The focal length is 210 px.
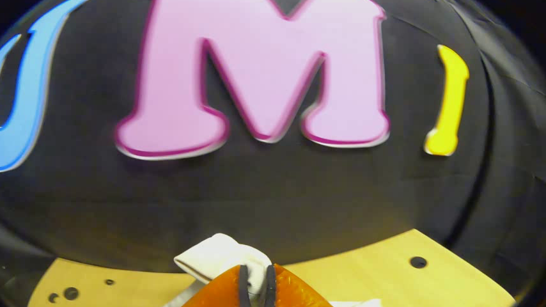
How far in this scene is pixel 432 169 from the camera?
1.210 ft

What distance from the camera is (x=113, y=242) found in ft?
0.768

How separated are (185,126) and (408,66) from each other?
1.234ft

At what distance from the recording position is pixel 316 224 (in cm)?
31.7

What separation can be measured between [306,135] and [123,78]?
0.235 m

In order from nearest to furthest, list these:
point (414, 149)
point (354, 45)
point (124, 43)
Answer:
point (124, 43) → point (354, 45) → point (414, 149)

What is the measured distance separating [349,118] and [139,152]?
0.262 m

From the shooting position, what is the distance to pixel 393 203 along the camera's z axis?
366mm

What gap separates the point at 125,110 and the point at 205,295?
0.719 ft

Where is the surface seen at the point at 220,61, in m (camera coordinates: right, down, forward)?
(-0.054, -0.115, 0.197)

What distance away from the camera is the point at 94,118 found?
174 mm

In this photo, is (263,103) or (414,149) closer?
(263,103)

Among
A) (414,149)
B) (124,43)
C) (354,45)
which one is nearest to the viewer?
(124,43)

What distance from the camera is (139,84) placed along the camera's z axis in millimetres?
180

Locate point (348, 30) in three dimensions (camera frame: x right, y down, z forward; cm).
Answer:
(11.0, -20.5, 23.1)

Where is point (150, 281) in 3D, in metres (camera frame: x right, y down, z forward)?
(-0.255, 0.298, 0.289)

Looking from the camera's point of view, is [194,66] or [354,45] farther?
[354,45]

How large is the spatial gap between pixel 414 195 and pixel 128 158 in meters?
0.543

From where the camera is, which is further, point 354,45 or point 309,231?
point 309,231

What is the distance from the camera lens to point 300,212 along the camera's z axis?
0.962 feet

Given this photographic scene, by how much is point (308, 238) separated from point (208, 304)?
0.289 m

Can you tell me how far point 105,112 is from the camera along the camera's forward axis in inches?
6.95

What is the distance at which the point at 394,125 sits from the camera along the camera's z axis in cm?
28.5
